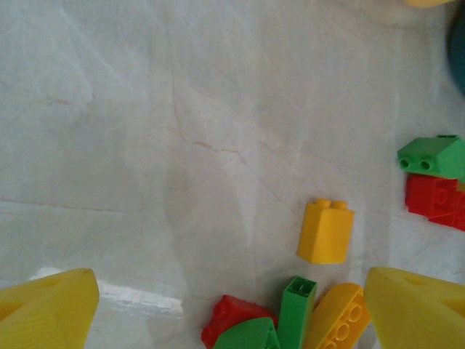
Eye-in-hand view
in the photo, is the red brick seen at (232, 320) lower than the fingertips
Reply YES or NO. YES.
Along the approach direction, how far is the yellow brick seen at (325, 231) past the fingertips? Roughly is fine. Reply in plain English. The along-axis distance from the fingertips to the yellow brick seen at (325, 231) works out to 0.09 m.
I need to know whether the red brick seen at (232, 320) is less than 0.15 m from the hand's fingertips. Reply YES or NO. YES
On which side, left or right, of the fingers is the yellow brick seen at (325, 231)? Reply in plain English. The yellow brick seen at (325, 231) is positioned to the gripper's right.
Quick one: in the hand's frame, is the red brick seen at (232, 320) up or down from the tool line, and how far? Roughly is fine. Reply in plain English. The up/down move of the end effector in its own frame that lines it up with the red brick seen at (232, 320) is 0.08 m down.
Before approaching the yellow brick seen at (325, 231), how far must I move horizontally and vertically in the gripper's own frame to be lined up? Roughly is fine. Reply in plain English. In the end effector's frame, pointing the fingers straight at the yellow brick seen at (325, 231) calls for a shift of 0.06 m right and 0.04 m down.
